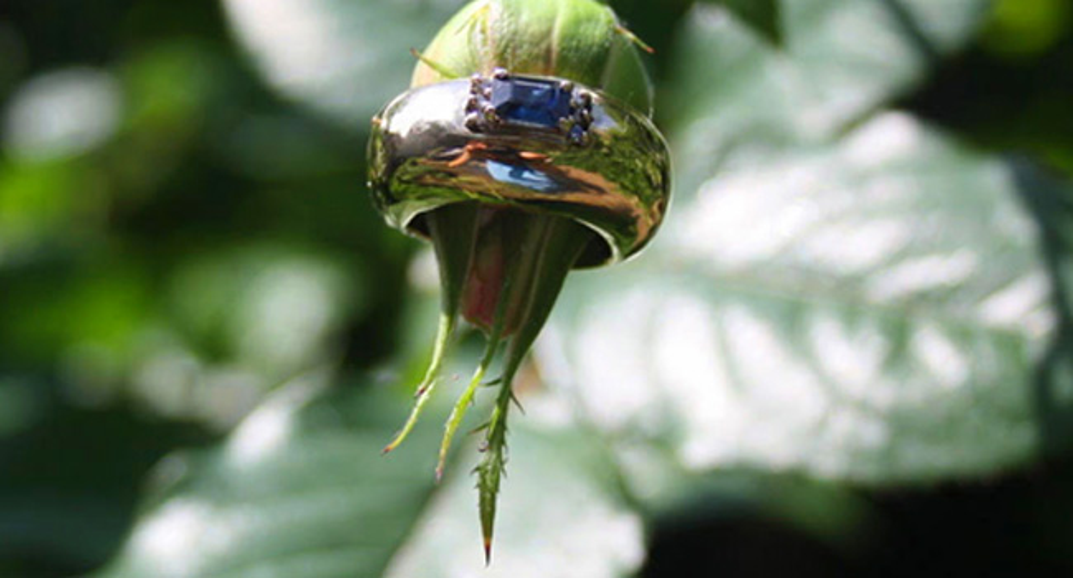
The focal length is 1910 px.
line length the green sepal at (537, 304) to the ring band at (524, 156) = 13 millimetres
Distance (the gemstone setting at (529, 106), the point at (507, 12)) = 11 millimetres
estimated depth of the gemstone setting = 132 millimetres
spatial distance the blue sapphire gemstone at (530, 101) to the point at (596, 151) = 7 millimetres
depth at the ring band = 134 millimetres
